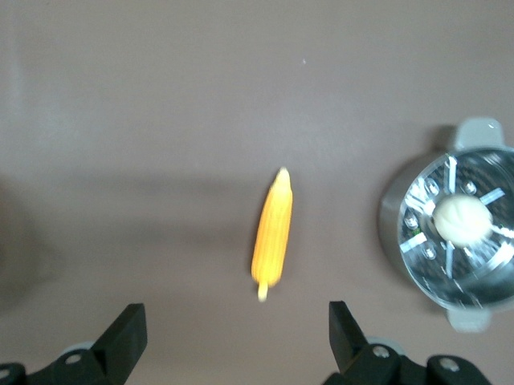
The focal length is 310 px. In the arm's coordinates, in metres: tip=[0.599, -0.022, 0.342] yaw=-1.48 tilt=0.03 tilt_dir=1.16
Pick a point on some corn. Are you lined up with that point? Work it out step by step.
Corn: pixel (275, 216)
Where the gripper would land: (256, 209)
Offset right in the picture: about 0.031 m
Offset up in the picture: about -0.006 m
Picture right, in the arm's axes = (cos(yaw), sin(yaw)) = (cos(-1.48), sin(-1.48)) = (0.091, -0.996)
Picture up, in the arm's axes = (-sin(yaw), cos(yaw)) = (0.996, 0.091)
Move = offset right * picture right + offset up * picture up = 0.031 * (0.091, -0.996) + (-0.006) * (0.996, 0.091) = (-0.003, -0.031) m
New position = tip + move = (0.599, -0.022) + (-0.003, -0.031) = (0.596, -0.053) m
Distance to move = sqrt((-0.003)^2 + (-0.031)^2) = 0.031 m
Lined up (within 0.02 m)? 0.031 >= 0.02, so no
